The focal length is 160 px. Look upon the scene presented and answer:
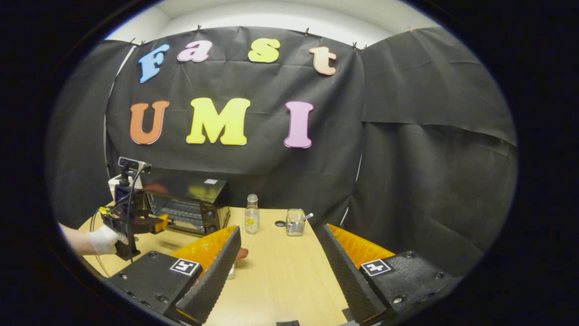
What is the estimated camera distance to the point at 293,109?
86.7 cm

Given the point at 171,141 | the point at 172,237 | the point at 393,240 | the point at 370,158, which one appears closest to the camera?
the point at 172,237

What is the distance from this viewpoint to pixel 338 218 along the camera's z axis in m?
1.05

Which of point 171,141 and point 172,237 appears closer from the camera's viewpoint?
point 172,237

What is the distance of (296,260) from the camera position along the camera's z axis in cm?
45.3

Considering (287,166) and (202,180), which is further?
(287,166)

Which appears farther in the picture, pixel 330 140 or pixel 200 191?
pixel 330 140

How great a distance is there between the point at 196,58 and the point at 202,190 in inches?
36.69

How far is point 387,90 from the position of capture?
2.322ft

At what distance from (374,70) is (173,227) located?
148.6 centimetres

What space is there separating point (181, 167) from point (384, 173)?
3.856 ft

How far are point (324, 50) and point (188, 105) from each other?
3.253 feet

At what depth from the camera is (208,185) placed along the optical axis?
1.946 feet

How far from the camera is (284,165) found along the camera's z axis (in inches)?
35.80

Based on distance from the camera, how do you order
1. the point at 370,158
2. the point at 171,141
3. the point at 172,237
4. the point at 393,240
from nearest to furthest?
1. the point at 172,237
2. the point at 393,240
3. the point at 171,141
4. the point at 370,158

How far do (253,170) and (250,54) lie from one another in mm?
839

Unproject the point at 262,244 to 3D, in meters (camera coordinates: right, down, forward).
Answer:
(-0.098, 0.355, 0.533)

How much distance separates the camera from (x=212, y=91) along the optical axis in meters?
0.76

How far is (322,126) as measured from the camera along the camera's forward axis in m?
0.92

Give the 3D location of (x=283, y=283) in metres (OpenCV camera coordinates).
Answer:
(-0.009, 0.398, 0.337)

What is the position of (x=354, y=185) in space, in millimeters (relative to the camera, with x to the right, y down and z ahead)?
(452, 171, 1025)

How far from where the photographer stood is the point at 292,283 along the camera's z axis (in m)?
0.34

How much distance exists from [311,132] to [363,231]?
2.553ft
